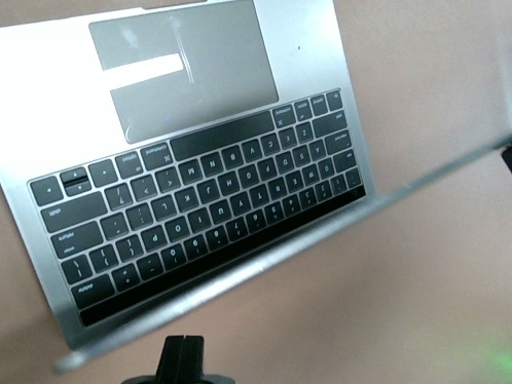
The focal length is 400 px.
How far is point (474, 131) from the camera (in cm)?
46.4
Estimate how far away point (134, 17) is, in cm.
27.6
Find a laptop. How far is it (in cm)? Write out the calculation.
Pixel: (176, 147)
Endpoints: (133, 9), (242, 281)
Span in pixels = sqrt((242 - 133)**2 + (281 - 9)**2) = 293 px
Physical span ~ 22.0 cm
Depth = focal length * physical span / span in pixels = 400 * 22.0 / 293 = 30.0 cm
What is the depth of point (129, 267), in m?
0.284
